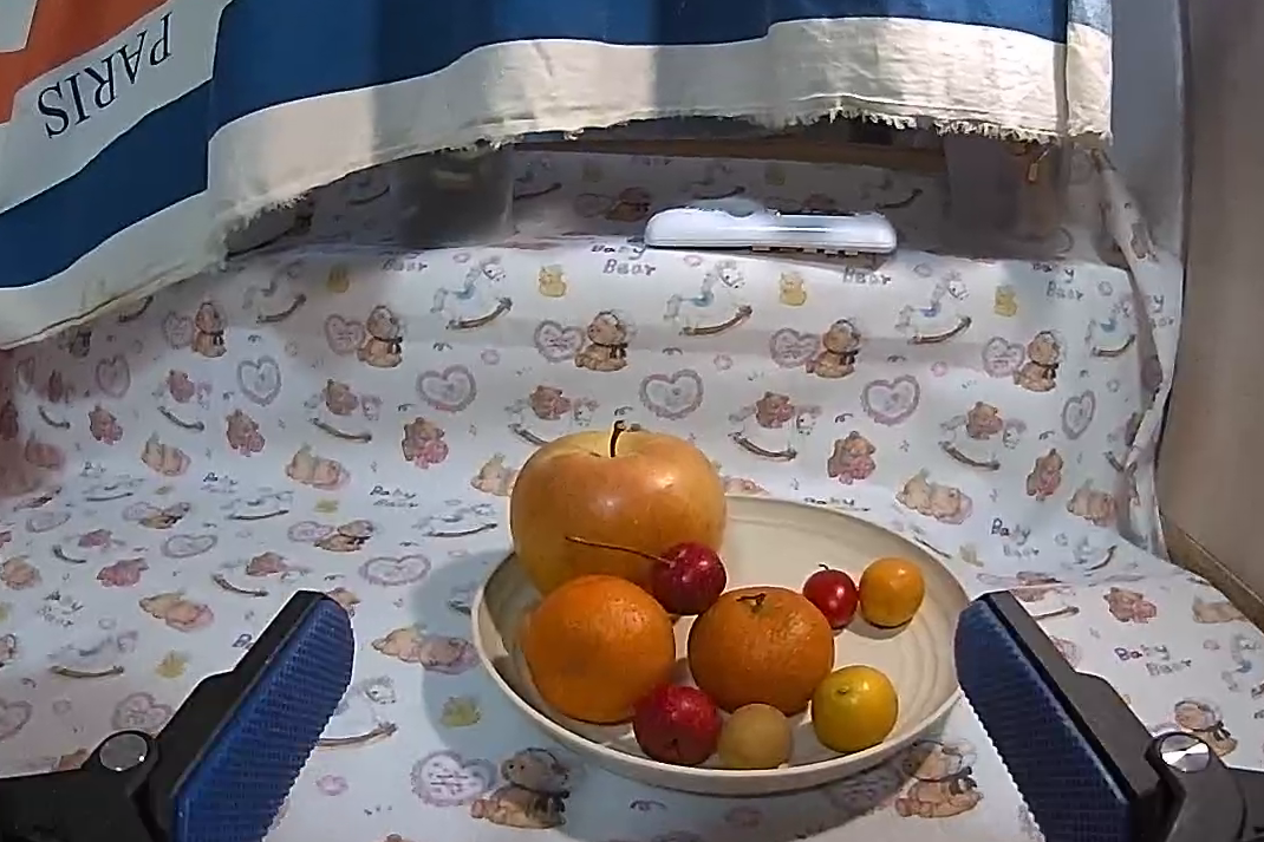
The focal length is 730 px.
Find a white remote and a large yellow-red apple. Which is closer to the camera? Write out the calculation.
White remote: pixel (712, 226), depth ≈ 39.6 cm
Large yellow-red apple: pixel (600, 503), depth ≈ 25.6 cm
Depths: 25.6 < 39.6
Answer: large yellow-red apple
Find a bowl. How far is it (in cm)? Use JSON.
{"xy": [777, 540], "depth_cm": 34.8}
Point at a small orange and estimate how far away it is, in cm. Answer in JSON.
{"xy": [600, 647], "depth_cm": 21.8}
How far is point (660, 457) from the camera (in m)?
0.273
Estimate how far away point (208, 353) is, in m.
0.416
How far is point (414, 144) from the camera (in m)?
0.361
